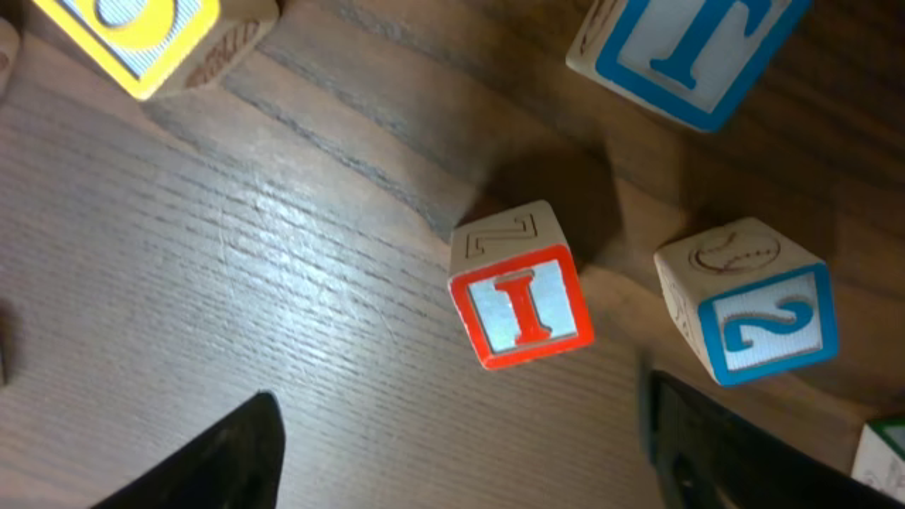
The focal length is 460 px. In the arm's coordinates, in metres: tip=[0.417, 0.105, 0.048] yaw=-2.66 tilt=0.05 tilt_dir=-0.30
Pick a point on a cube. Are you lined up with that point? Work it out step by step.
Cube: pixel (514, 275)
Where the gripper would land: (454, 294)
Error right in the image ≈ 0.014 m
Error up in the image ≈ 0.022 m
Image right, in the arm's axes = (cos(yaw), sin(yaw)) = (cos(-2.66), sin(-2.66)) = (-0.886, -0.463)
Image up, in the arm's axes = (-sin(yaw), cos(yaw)) = (0.463, -0.886)
Move = error right × image right + error up × image up = 0.014 × (-0.886, -0.463) + 0.022 × (0.463, -0.886) = (-0.002, -0.026) m
Target = tip + move = (0.417, 0.105) + (-0.002, -0.026) = (0.415, 0.079) m
Length of the move = √((-0.002)² + (-0.026)²) = 0.026 m
Lined up (within 0.02 m)? 0.026 ≥ 0.02, so no
